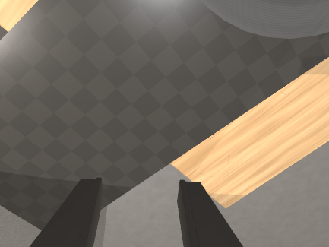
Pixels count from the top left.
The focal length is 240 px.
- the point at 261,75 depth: 235 millimetres
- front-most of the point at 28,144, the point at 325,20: The point at 325,20
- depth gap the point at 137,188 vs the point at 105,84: 1190 millimetres
